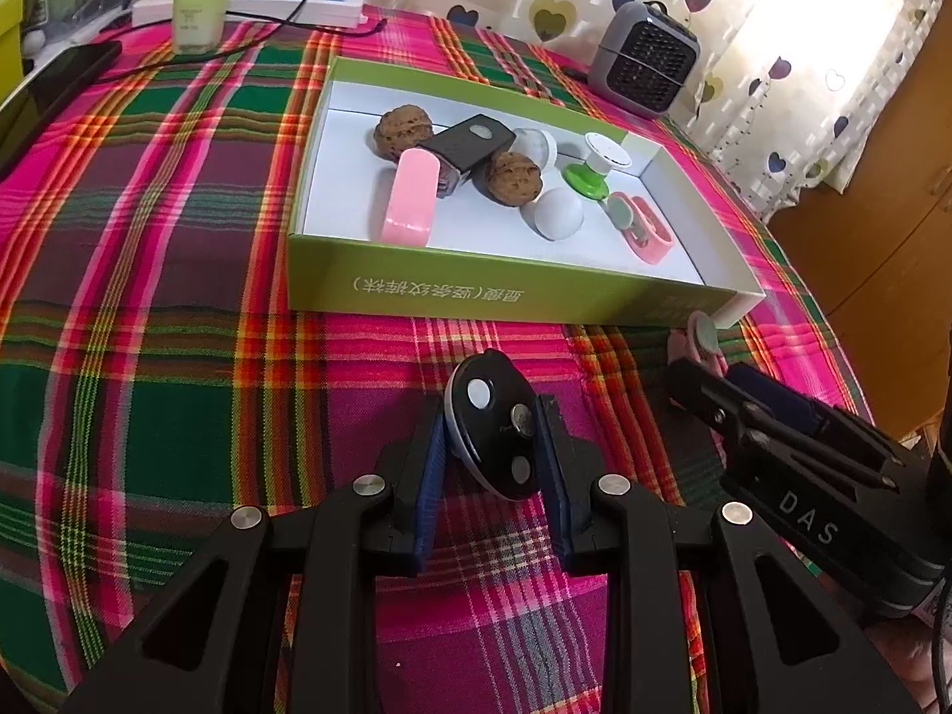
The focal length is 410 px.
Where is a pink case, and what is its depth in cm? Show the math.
Location: (412, 197)
Edge pixels: (390, 192), (436, 203)
Size in pixels = sqrt((436 - 390)^2 + (203 - 192)^2) = 47 px
Real size ≈ 1.8 cm
Distance = focal length * real size / size in pixels = 410 * 1.8 / 47 = 15.7 cm
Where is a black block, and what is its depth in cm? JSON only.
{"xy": [467, 144], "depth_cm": 18.7}
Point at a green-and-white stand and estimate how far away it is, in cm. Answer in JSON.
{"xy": [593, 171], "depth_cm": 24.4}
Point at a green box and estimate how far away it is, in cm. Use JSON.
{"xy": [510, 295], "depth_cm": 14.5}
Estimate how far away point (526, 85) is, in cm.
35.1
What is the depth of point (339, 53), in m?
0.263
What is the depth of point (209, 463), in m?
0.090
